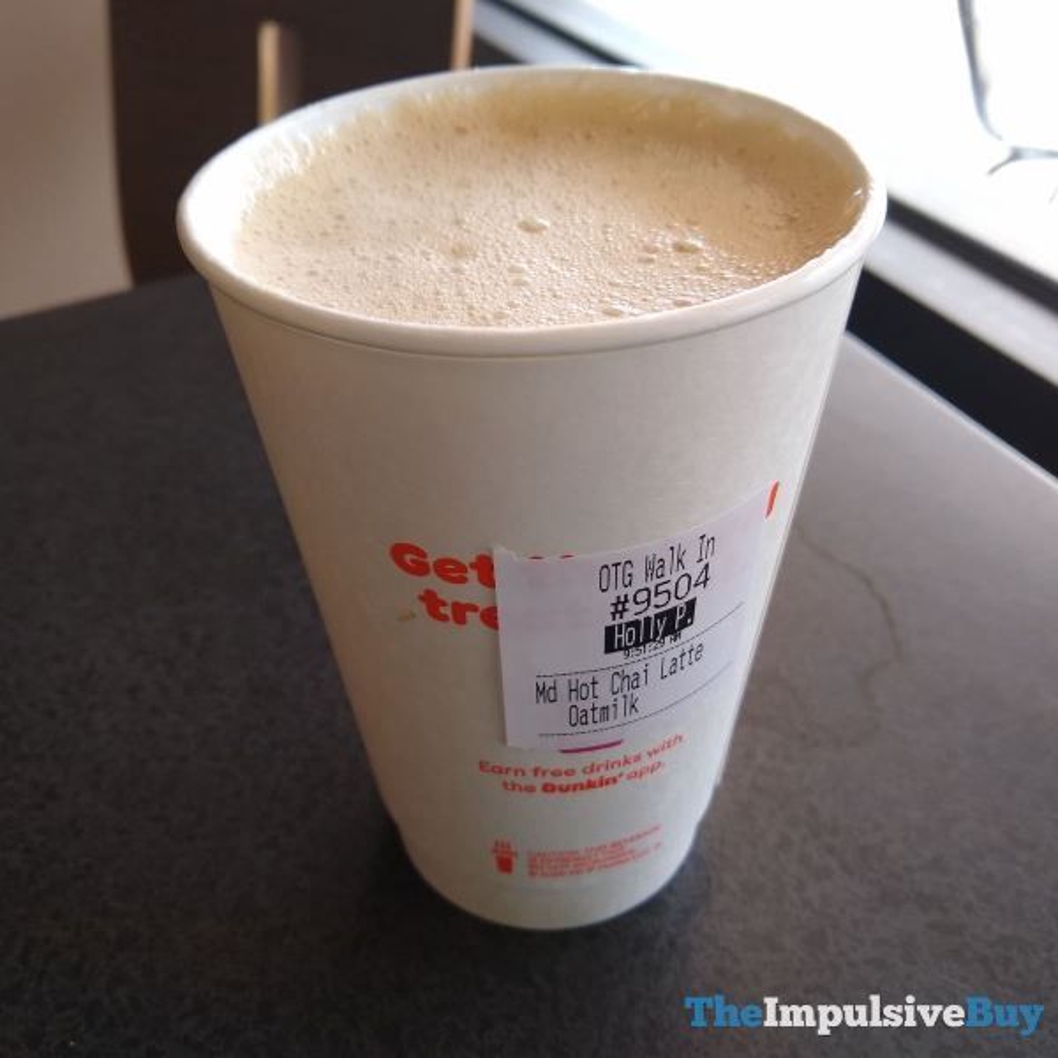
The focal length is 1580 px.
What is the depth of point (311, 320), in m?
0.20
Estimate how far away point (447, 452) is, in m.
0.21
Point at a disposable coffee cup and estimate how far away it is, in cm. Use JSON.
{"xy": [552, 519], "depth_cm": 21.8}
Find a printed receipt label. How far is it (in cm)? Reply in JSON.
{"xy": [625, 630], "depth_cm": 23.0}
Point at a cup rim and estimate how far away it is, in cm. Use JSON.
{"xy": [515, 335], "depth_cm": 19.8}
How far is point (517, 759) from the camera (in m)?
0.25
